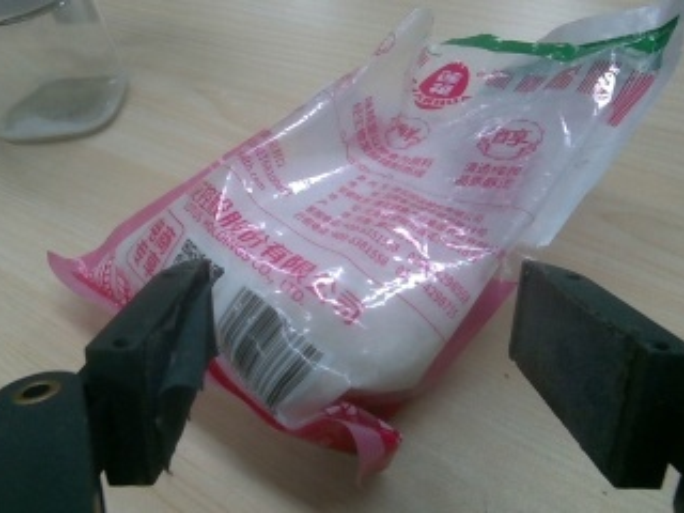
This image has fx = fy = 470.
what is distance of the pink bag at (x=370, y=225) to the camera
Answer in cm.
14.2 centimetres

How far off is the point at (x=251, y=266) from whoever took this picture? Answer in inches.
5.1 inches

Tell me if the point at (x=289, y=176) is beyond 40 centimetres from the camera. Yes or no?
no

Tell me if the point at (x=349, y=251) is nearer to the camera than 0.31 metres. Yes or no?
yes

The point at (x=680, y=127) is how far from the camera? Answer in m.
0.246 metres

